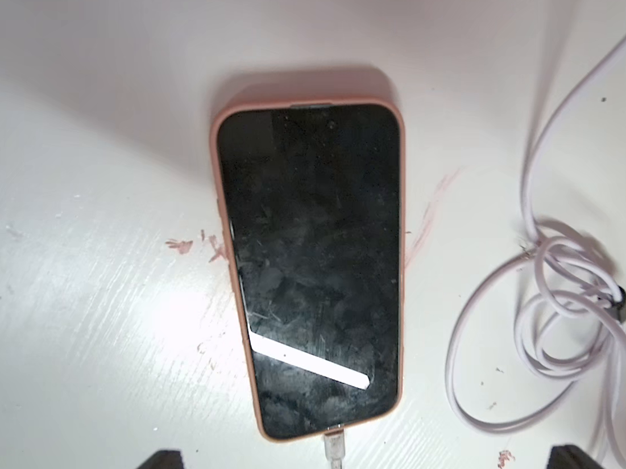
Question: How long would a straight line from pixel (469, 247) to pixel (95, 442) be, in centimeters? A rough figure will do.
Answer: roughly 20 centimeters

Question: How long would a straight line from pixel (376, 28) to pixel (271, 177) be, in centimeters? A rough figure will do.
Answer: roughly 7 centimeters

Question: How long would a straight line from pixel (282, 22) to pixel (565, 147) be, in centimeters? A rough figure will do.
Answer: roughly 15 centimeters

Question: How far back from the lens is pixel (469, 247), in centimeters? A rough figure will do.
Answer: roughly 19 centimeters

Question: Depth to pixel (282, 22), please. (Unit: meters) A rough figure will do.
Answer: roughly 0.15 meters

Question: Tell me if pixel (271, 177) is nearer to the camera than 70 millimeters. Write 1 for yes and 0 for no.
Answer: 0

